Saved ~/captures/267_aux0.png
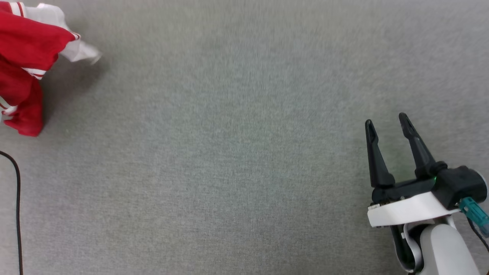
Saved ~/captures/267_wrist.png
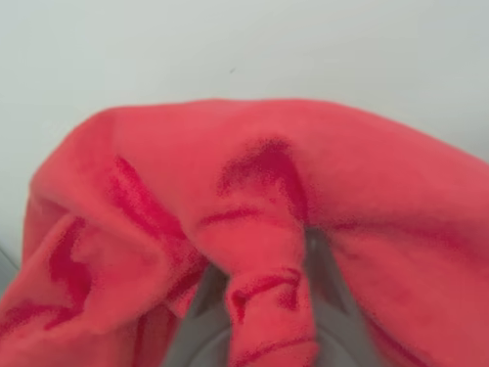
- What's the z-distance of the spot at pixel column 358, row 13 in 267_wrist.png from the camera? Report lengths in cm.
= 41.6
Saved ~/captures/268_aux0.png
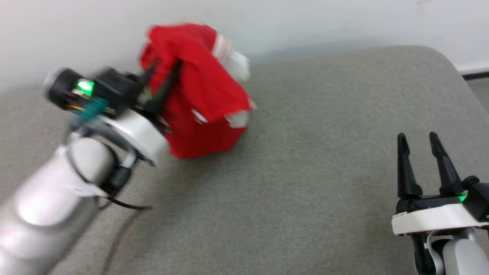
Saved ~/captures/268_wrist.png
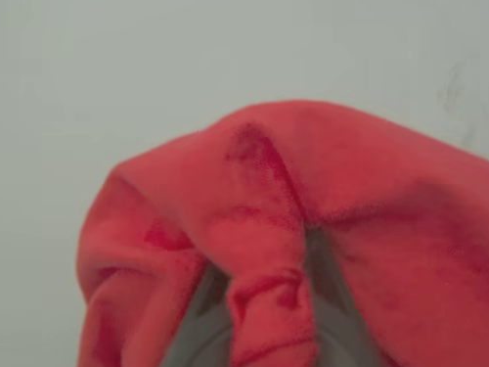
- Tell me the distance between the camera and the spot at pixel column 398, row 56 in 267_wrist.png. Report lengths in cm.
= 43.0
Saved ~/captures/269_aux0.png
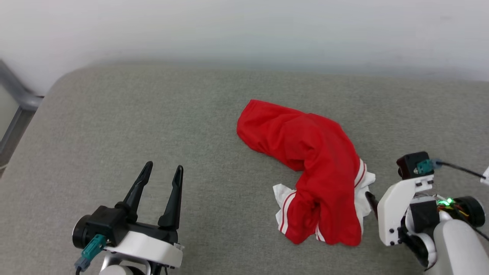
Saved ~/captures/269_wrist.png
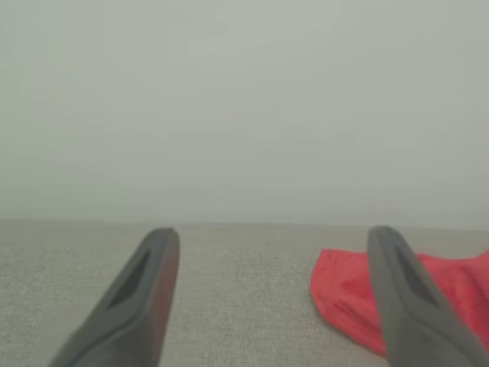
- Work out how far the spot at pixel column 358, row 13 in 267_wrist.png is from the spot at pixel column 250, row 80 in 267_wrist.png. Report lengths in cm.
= 12.1
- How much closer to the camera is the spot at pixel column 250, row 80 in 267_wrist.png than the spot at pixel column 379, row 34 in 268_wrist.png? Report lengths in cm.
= 12.6
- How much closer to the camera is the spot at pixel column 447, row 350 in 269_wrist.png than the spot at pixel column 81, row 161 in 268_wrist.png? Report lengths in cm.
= 39.2
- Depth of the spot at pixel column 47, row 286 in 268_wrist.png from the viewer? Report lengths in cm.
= 45.8
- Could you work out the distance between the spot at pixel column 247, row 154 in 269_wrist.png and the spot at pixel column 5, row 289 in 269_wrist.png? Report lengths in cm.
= 34.6
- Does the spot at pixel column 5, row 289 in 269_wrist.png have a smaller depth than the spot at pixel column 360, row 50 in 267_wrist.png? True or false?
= true
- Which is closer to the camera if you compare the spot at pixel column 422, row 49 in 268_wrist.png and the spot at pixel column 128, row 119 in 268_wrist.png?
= spot at pixel column 128, row 119 in 268_wrist.png
